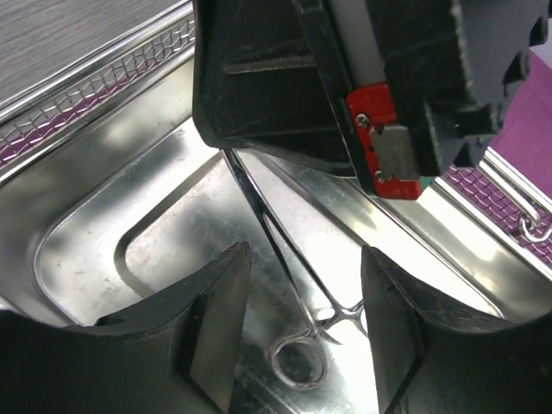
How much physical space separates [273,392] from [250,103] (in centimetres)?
13.1

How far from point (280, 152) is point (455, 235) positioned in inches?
5.42

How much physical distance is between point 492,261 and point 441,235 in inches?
1.15

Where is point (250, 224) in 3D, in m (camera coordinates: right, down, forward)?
(-0.013, 0.009, 0.196)

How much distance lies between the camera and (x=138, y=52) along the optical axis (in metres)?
0.149

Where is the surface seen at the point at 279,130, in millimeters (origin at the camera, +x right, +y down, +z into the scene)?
(1, -21, 102)

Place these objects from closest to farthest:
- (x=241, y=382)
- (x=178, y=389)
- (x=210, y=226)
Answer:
1. (x=178, y=389)
2. (x=241, y=382)
3. (x=210, y=226)

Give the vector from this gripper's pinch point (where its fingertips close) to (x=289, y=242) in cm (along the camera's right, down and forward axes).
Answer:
(-0.4, 0.0, 4.7)

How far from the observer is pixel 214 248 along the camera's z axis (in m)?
0.188

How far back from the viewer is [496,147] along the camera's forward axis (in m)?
0.265

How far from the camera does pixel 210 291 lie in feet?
0.318

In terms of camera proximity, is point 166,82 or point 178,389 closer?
point 178,389

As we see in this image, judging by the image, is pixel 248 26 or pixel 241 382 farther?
pixel 241 382

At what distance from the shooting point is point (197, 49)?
4.11 inches

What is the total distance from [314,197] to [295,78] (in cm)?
12.3

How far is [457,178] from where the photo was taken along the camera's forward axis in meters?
0.179

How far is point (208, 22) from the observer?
9.6 centimetres

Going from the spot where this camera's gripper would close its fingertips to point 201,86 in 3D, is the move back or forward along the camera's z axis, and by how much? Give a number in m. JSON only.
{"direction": "back", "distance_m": 0.035}

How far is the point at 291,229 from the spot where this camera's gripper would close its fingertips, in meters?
0.051

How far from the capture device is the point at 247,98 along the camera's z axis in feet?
0.340

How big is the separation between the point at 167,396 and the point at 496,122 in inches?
2.69

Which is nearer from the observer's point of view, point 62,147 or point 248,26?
point 248,26

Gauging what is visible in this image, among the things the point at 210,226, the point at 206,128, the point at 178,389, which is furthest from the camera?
the point at 210,226

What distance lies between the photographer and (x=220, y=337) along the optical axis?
10.1 centimetres

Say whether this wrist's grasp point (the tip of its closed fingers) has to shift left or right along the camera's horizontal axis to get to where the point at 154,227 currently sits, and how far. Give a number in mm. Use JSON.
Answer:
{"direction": "left", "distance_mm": 69}

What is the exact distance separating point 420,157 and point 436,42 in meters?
0.016

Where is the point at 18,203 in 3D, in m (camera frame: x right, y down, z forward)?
(-0.096, -0.001, 0.149)
